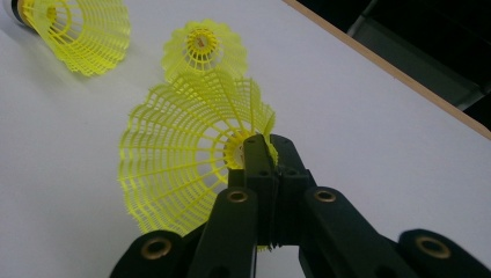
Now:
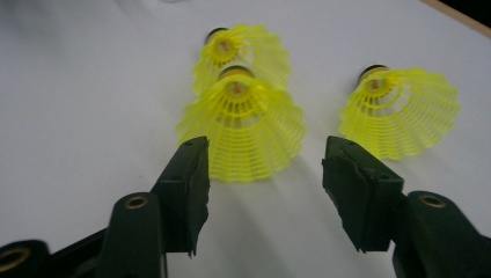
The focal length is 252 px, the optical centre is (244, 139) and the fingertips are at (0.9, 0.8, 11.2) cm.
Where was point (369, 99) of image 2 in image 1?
[198, 55]
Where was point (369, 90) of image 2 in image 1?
[197, 48]
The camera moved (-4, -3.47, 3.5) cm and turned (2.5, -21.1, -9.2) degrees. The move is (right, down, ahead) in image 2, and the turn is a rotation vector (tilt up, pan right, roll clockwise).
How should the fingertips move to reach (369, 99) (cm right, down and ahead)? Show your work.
Match in image 1: (198, 55)
Lens distortion: small
Without the rotation = (198, 55) rotated by (-2.5, 21.1, 9.2) degrees = (305, 68)
Parallax in x = 305 - 369 = -64 px
Pixels from centre = 305 - 244 = 61 px
Depth = (focal length · move right - pixels from centre · move ahead) / parallax = (252 · (-4) - 61 · 3.5) / (-64) = (-1008 - 213.5) / (-64) = -1221.5 / (-64) = 19.1 cm
Right of the camera = (x - centre x) · depth / focal length = (369 - 244) · 19.1 / 252 = 9.5 cm
Down from the camera = (y - centre y) · depth / focal length = (99 - 139) · 19.1 / 252 = -3.0 cm
Offset = (right, down, depth) - fingertips = (9.5, -3.0, 19.1) - (0.9, 0.8, 11.2) = (8.6, -3.8, 7.9) cm
Between the fingers? no
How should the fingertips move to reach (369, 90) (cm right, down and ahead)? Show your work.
Match in image 1: (197, 48)
Lens distortion: small
Without the rotation = (197, 48) rotated by (-2.5, 21.1, 9.2) degrees = (305, 61)
Parallax in x = 305 - 369 = -64 px
Pixels from centre = 305 - 244 = 61 px
Depth = (focal length · move right - pixels from centre · move ahead) / parallax = (252 · (-4) - 61 · 3.5) / (-64) = (-1008 - 213.5) / (-64) = -1221.5 / (-64) = 19.1 cm
Right of the camera = (x - centre x) · depth / focal length = (369 - 244) · 19.1 / 252 = 9.5 cm
Down from the camera = (y - centre y) · depth / focal length = (90 - 139) · 19.1 / 252 = -3.7 cm
Offset = (right, down, depth) - fingertips = (9.5, -3.7, 19.1) - (0.9, 0.8, 11.2) = (8.6, -4.5, 7.9) cm
Between the fingers? no
